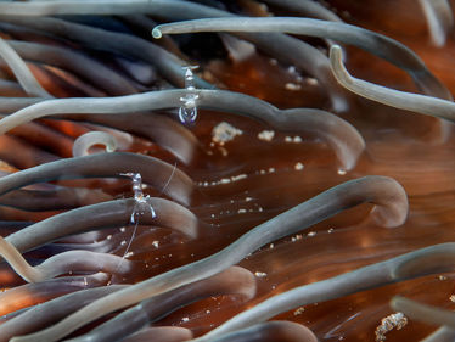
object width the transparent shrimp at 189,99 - 0.2 in
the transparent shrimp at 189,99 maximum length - 0.7 in
